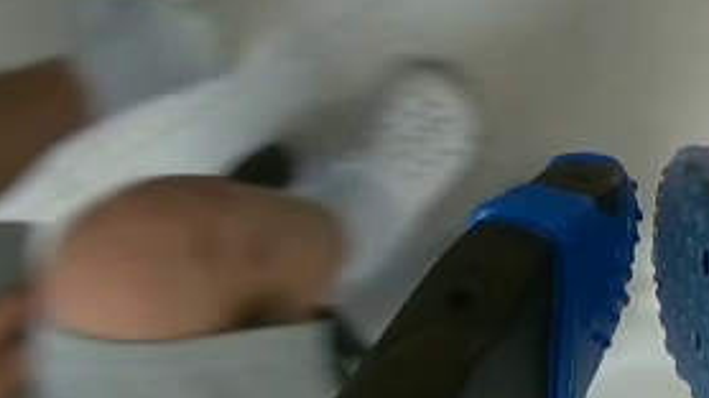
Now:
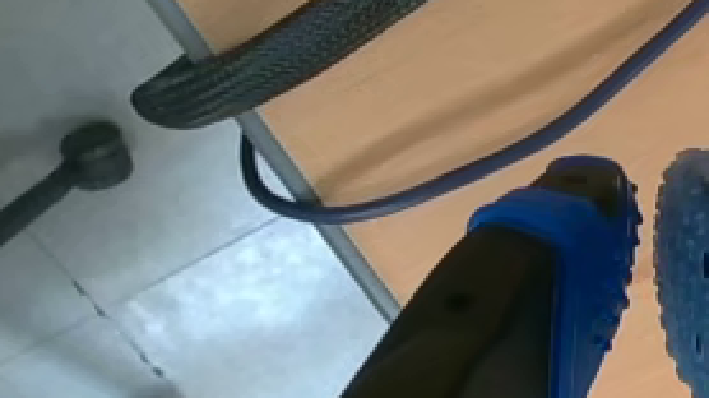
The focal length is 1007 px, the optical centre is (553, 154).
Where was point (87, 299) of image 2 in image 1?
hidden
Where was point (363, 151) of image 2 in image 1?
out of view
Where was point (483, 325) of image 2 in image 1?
on the gripper
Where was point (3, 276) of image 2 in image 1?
hidden
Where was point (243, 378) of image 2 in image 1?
out of view
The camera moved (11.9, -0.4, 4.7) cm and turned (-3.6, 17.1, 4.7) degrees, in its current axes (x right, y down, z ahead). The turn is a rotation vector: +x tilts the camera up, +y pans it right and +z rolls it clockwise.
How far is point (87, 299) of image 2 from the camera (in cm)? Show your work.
In image 1: hidden, so can't triangulate
Estimated depth ≈ 119.9 cm
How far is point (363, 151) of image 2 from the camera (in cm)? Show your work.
In image 1: out of view, so can't triangulate
Estimated depth ≈ 29.7 cm
